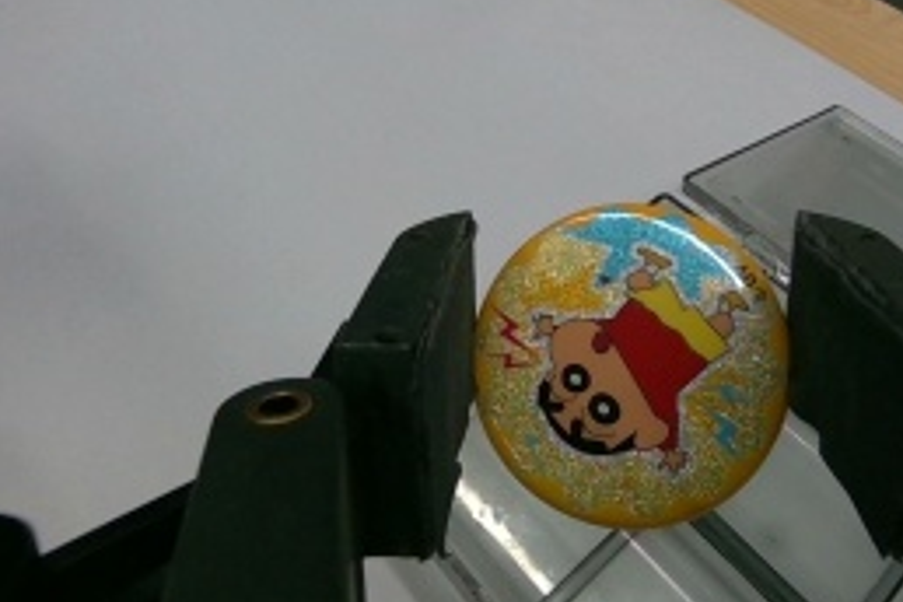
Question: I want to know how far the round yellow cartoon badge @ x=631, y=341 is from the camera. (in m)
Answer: 0.086 m

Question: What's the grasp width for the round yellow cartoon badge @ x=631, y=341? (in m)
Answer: 0.037 m

